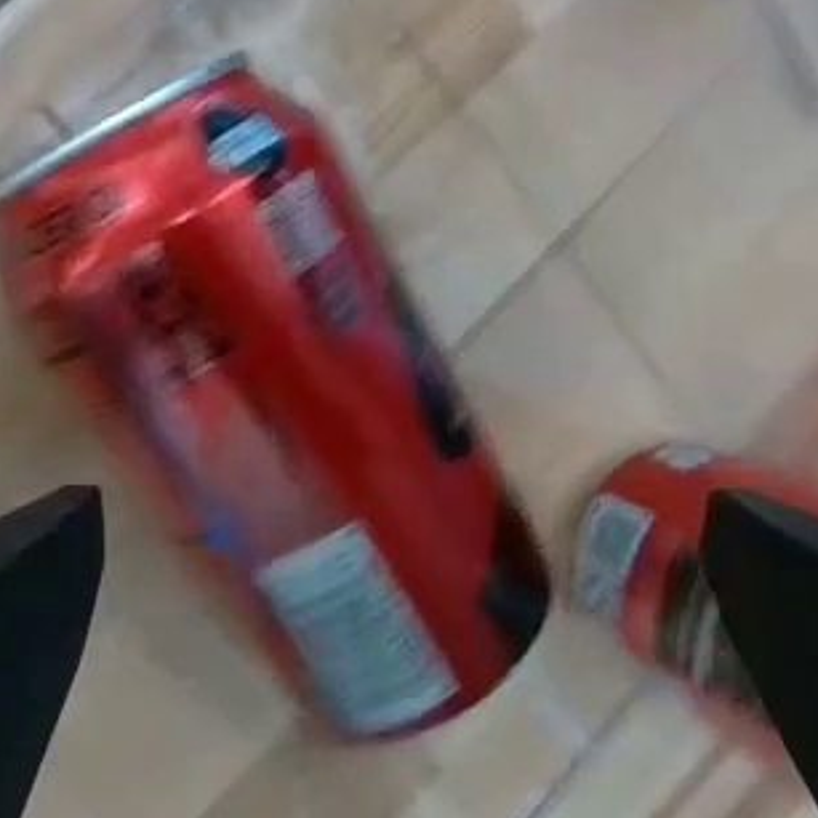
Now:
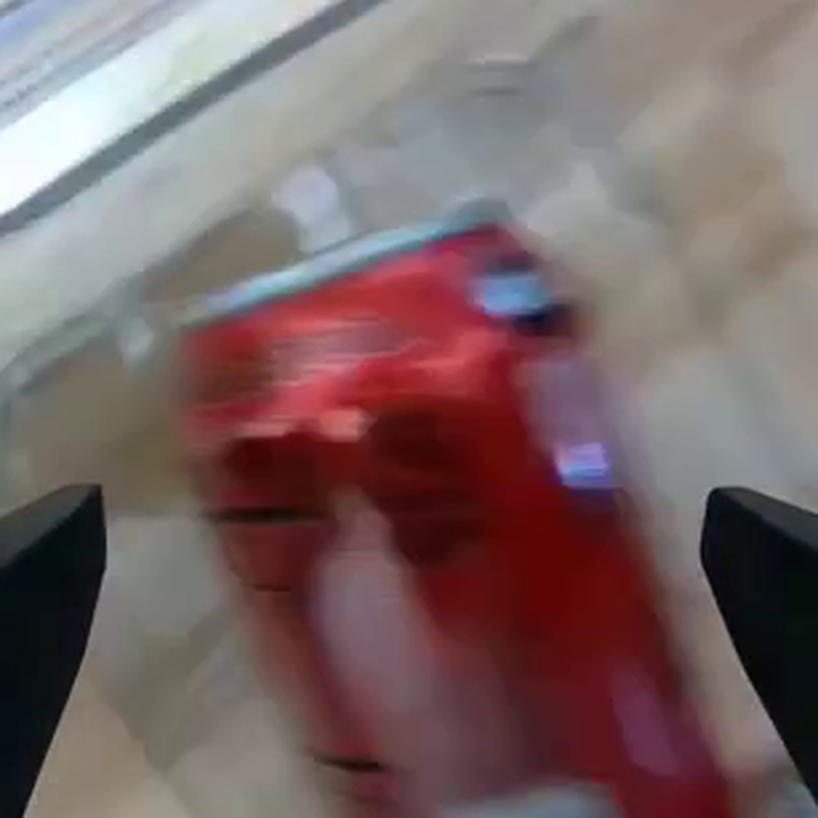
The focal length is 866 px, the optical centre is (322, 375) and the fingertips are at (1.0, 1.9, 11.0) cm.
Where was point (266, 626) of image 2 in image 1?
[104, 431]
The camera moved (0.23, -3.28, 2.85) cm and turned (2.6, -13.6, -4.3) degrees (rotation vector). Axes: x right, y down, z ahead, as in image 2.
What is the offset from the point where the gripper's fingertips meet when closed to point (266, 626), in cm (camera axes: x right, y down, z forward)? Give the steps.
Match in image 1: (104, 431)
Lens distortion: small
With the camera's turn undone = (104, 431) rotated by (-2.6, 13.6, 4.3) degrees = (309, 460)
Parallax in y = 460 - 626 = -166 px
Pixels from centre = 460 - 375 = 85 px
Depth = (focal length · move down - pixels from centre · move ahead) / parallax = (866 · (-3.28) - 85 · 2.85) / (-166) = (-2840.48 - 242.25) / (-166) = -3082.73 / (-166) = 18.6 cm
Right of the camera = (x - centre x) · depth / focal length = (266 - 322) · 18.6 / 866 = -1.2 cm
Down from the camera = (y - centre y) · depth / focal length = (626 - 375) · 18.6 / 866 = 5.4 cm
From the fingertips = (right, down, depth) - fingertips = (-1.2, 5.4, 18.6) - (1.0, 1.9, 11.0) = (-2.2, 3.5, 7.6) cm
Is that point where the fingertips would close? no
